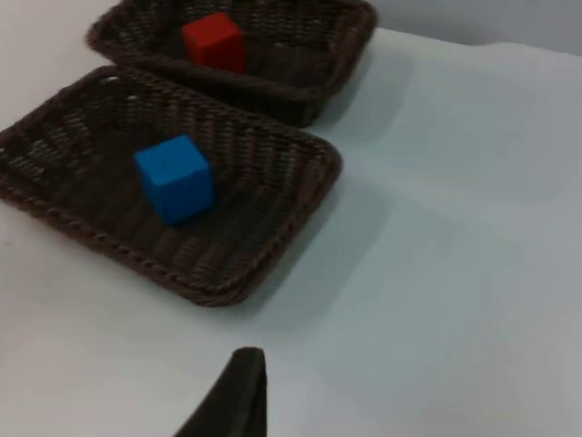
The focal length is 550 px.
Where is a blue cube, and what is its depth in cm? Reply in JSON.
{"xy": [175, 170], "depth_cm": 46.8}
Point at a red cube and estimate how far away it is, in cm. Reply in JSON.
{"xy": [213, 38], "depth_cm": 59.4}
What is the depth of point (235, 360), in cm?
10.7
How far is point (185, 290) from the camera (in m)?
0.40
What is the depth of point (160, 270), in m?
0.41
